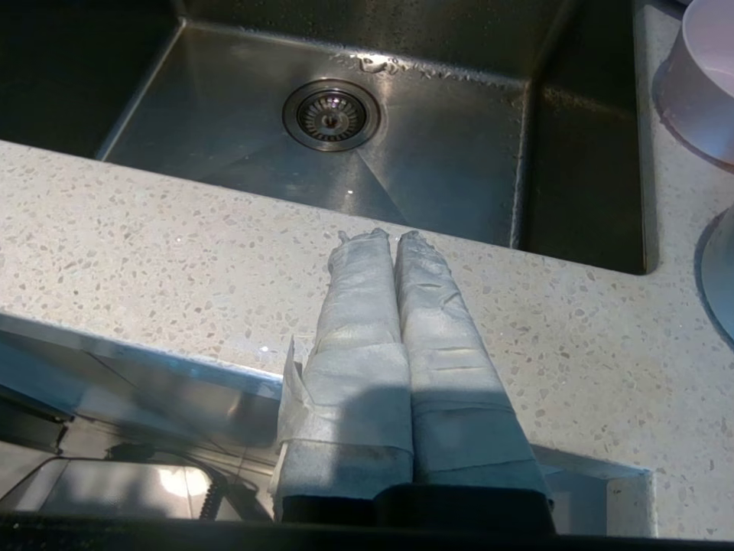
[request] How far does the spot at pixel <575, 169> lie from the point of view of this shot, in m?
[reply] 0.423 m
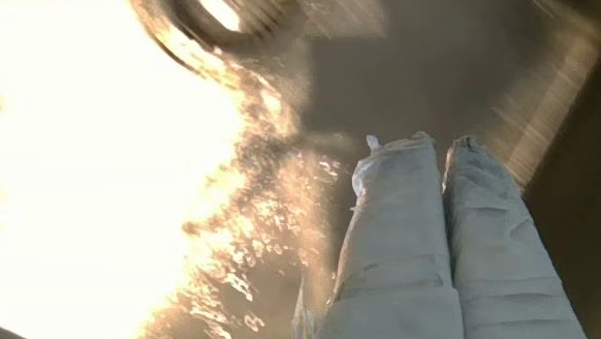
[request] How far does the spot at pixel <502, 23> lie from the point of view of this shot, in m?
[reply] 0.461 m
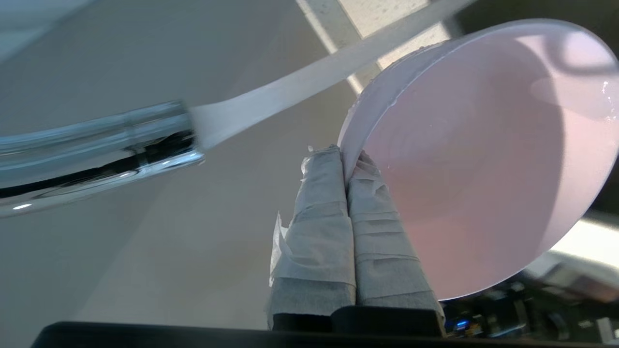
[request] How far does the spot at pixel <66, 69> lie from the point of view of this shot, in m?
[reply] 0.449 m
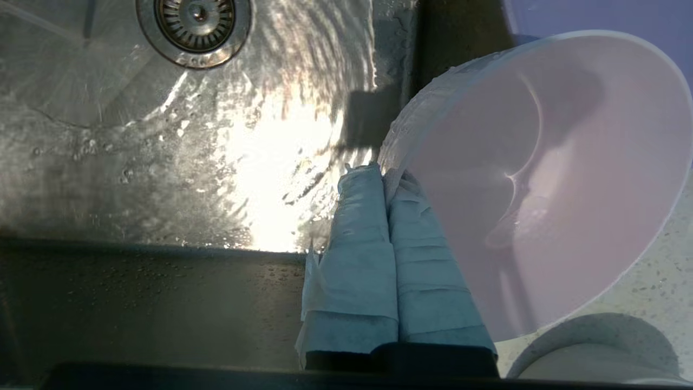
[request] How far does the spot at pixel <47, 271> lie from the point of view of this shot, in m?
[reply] 0.359 m
